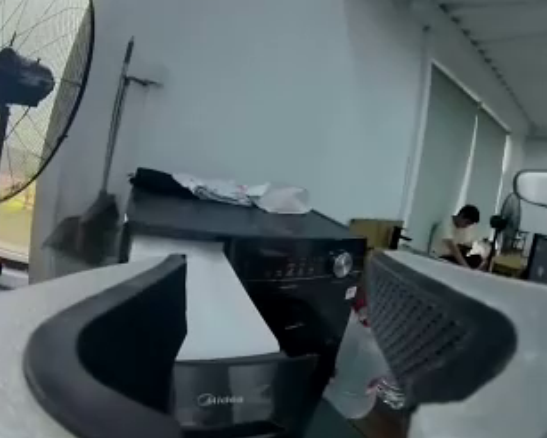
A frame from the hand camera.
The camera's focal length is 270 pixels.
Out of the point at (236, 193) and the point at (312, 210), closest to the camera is the point at (236, 193).
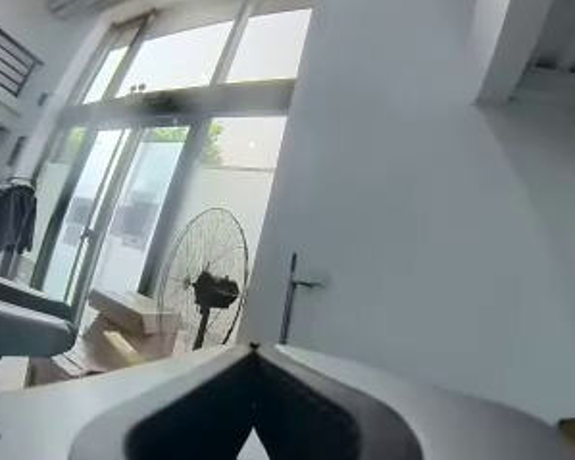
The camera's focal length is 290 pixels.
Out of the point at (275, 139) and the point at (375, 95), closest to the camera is the point at (375, 95).
